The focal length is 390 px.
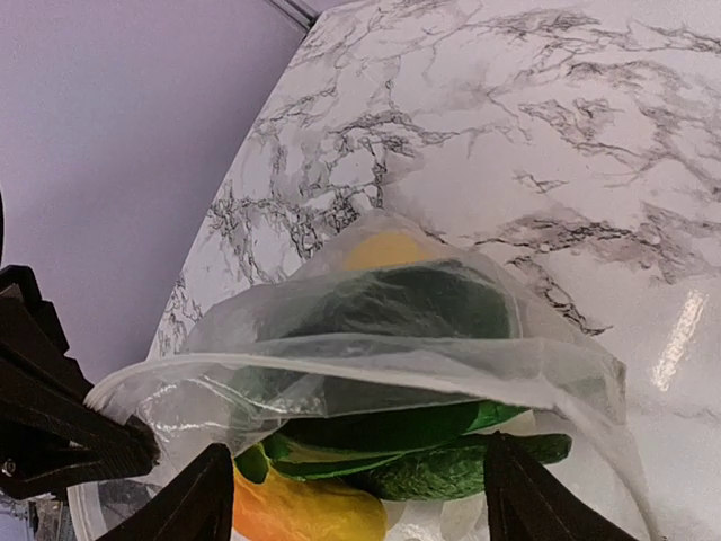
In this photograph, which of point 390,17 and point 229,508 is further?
point 390,17

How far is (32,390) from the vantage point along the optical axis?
82 mm

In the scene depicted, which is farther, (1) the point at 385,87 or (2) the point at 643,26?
(1) the point at 385,87

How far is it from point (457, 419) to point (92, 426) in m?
0.118

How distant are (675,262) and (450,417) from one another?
0.144m

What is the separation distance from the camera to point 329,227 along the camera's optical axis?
0.340 meters

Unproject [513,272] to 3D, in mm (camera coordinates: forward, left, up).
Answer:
(216, -95, -3)

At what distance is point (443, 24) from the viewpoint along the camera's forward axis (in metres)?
0.322

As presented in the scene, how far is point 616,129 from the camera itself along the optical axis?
0.620ft

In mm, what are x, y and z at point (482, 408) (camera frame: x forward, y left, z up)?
(127, -47, -50)

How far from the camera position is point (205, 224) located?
532 mm

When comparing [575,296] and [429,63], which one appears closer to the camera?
[575,296]

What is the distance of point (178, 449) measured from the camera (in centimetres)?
10.0

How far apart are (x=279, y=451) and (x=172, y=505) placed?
0.076m

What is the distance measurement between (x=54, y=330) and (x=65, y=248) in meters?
0.452

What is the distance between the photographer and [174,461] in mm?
99

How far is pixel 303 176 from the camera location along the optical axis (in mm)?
393
